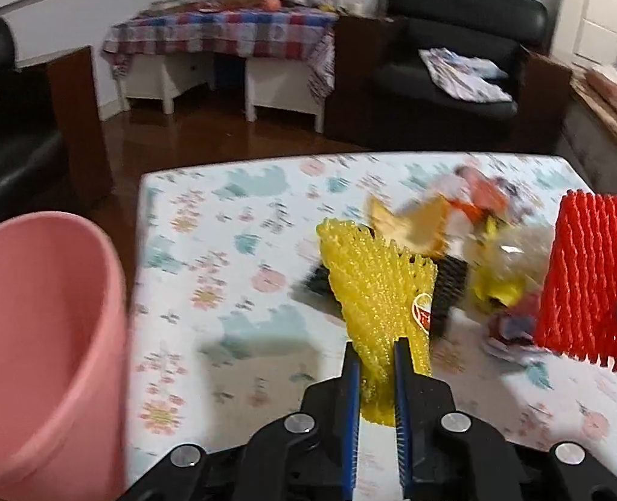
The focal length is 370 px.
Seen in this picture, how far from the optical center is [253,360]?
21.2 centimetres

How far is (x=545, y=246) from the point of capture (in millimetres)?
220

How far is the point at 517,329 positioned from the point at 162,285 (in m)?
0.24

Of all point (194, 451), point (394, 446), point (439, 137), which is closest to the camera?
point (194, 451)

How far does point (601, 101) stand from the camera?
0.87m

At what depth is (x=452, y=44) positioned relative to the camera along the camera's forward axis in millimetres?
1423

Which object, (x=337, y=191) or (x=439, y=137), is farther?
(x=439, y=137)

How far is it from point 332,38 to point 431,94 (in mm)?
439

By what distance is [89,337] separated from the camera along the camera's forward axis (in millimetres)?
318

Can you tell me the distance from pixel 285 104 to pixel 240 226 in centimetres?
144.9

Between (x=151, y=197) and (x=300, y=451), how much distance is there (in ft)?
0.98

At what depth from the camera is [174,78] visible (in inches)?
69.54

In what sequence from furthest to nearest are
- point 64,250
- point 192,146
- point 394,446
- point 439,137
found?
point 192,146 > point 439,137 > point 64,250 > point 394,446

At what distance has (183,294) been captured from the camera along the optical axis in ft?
0.80

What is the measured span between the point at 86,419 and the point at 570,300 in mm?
250

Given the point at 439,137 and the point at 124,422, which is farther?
the point at 439,137

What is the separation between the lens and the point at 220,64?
200.9 cm

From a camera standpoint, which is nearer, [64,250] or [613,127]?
[64,250]

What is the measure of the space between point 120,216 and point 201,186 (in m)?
0.98

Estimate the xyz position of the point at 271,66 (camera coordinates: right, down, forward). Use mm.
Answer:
(-187, -798, 1489)

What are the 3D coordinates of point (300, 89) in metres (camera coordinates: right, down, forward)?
(-0.053, -0.696, 1.517)

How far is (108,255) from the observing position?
0.22 meters

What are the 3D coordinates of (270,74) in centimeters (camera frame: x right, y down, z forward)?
(-19.5, -77.5, 152.2)
